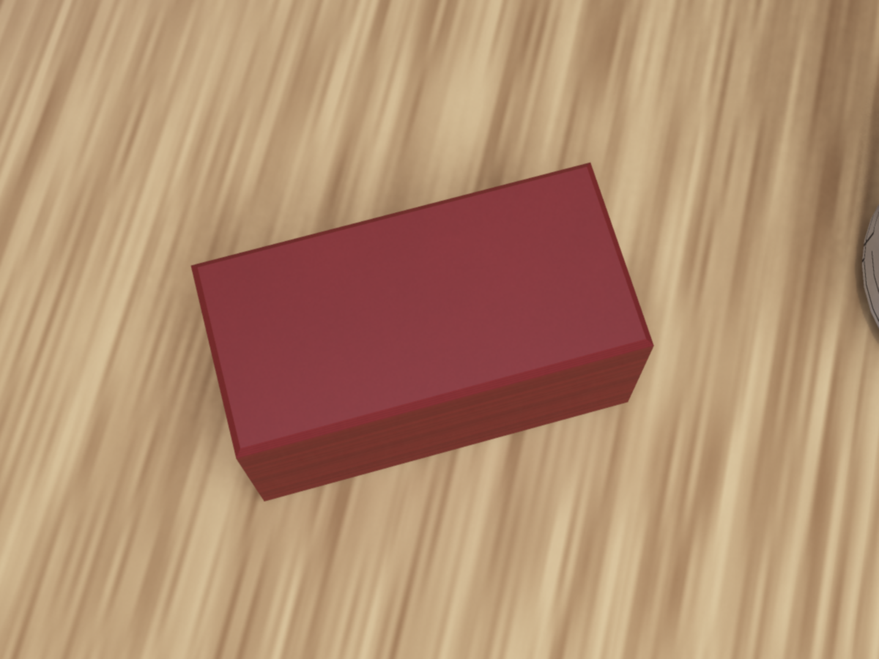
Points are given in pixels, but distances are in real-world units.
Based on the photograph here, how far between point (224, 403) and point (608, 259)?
76mm

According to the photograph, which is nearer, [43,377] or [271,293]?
[271,293]

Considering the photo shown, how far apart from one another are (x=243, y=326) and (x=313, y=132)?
7.4cm

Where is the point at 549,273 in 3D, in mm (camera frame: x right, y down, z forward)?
(21, -10, 252)

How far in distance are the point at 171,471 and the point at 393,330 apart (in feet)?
0.215

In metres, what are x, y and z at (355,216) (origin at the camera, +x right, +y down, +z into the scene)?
(-0.019, -0.025, 0.301)

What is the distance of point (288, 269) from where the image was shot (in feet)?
0.829

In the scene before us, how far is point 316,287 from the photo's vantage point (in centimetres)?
25.2

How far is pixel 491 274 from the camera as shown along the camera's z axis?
252 mm

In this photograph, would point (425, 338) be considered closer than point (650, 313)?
Yes

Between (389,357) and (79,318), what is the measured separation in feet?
0.274

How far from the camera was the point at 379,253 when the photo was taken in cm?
25.4

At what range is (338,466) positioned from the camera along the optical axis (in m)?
0.268

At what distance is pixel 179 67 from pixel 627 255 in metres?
0.112

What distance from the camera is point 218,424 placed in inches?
11.26

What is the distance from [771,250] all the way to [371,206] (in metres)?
0.089

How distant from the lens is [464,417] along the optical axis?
0.851 ft

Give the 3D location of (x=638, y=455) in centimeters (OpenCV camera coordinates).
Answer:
(4.2, 2.6, 28.3)

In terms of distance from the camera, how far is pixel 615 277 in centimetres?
25.2

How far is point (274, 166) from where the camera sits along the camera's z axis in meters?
0.305

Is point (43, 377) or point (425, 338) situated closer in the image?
point (425, 338)
